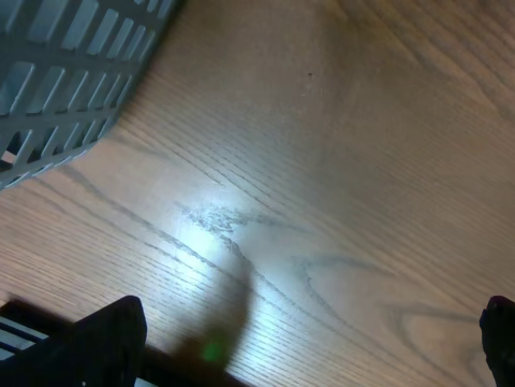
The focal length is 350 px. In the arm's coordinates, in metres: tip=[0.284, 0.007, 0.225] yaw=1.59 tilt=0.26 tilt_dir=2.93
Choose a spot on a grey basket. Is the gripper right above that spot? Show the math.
Grey basket: pixel (58, 52)
Spot straight below the gripper: (293, 178)
Error right in the picture ~ -0.111 m
Error up in the picture ~ 0.082 m
Picture right, in the arm's axes = (cos(yaw), sin(yaw)) = (cos(1.59), sin(1.59)) = (-0.019, 1.000)
Picture up, in the arm's axes = (-sin(yaw), cos(yaw)) = (-1.000, -0.019)
Move = error right * picture right + error up * picture up = -0.111 * (-0.019, 1.000) + 0.082 * (-1.000, -0.019) = (-0.080, -0.113) m
Target = tip + move = (0.284, 0.007) + (-0.080, -0.113) = (0.204, -0.106) m
Distance to move = sqrt((-0.080)**2 + (-0.113)**2) = 0.138 m
Lined up (within 0.02 m)? 0.138 >= 0.02, so no
